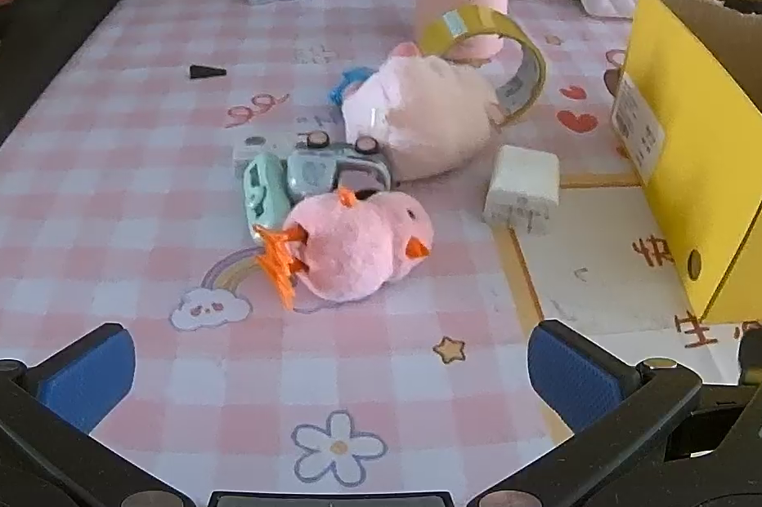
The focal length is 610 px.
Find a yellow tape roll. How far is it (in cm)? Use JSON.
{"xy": [495, 59], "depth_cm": 54.7}
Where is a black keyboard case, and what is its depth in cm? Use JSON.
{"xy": [5, 42], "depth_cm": 52.3}
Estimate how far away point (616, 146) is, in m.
0.43
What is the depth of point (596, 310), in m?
0.31
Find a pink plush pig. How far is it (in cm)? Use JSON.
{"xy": [426, 120], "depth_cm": 35.5}
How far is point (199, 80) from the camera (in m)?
0.51
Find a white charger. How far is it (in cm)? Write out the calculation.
Pixel: (524, 187)
Edge pixels: (489, 182), (559, 197)
Apparent span = sqrt((559 - 489)^2 + (197 - 182)^2) = 72 px
True span ≈ 4.3 cm
Distance from the camera = focal length * true span / apparent span = 610 * 4.3 / 72 = 36.4 cm
